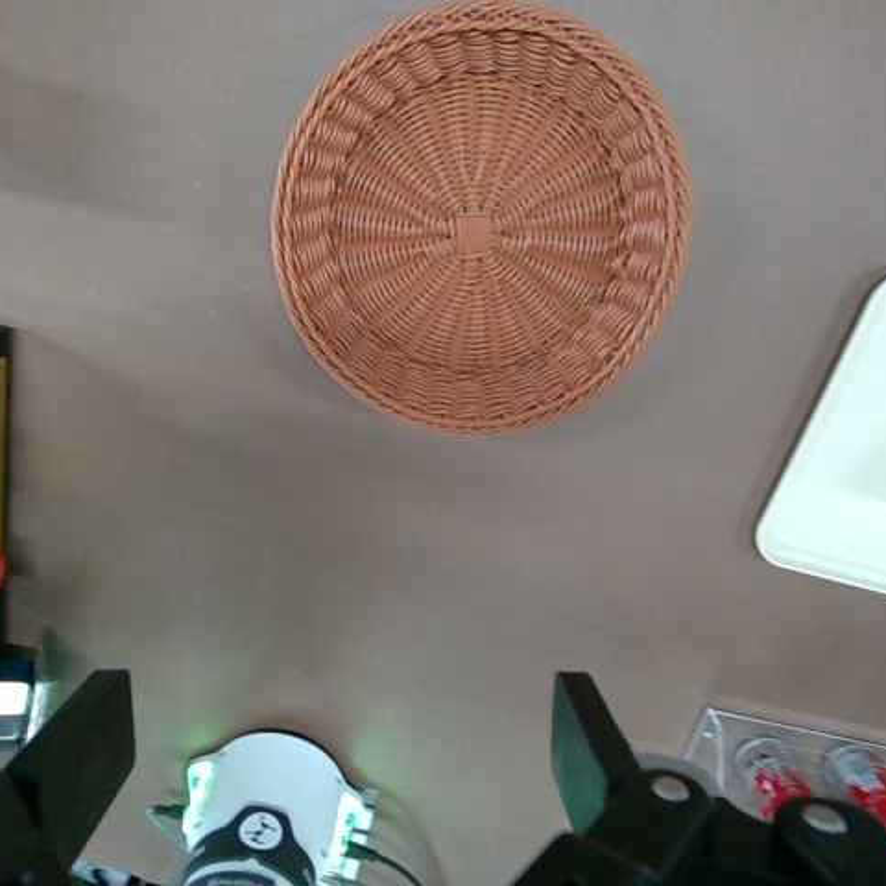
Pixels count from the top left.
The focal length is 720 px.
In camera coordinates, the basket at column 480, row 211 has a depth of 0.54 metres.
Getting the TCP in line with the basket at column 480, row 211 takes 0.07 metres right and 0.17 metres up.
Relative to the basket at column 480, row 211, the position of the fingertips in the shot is lower.
